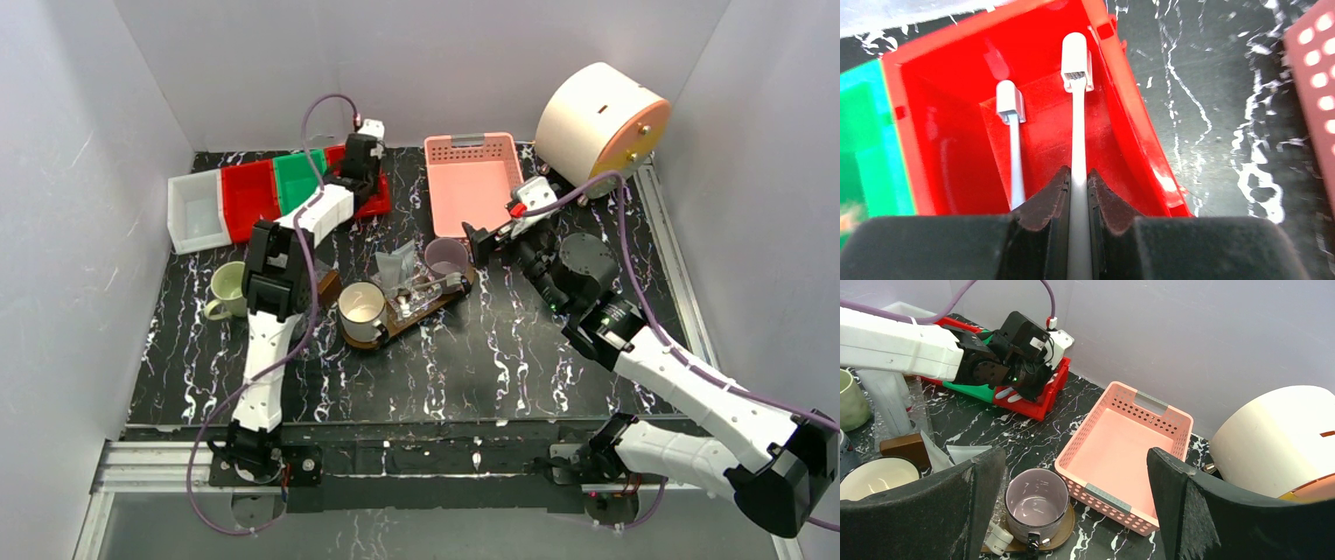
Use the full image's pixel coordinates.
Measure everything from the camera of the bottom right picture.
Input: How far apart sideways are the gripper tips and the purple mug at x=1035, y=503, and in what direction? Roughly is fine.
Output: Left: 8 centimetres
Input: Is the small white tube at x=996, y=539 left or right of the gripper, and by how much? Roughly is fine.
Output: Left: 8 centimetres
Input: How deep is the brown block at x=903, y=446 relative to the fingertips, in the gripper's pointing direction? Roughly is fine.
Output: 15 centimetres
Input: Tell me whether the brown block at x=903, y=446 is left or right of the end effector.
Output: Left
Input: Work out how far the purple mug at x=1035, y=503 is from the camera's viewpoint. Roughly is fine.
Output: 41 centimetres
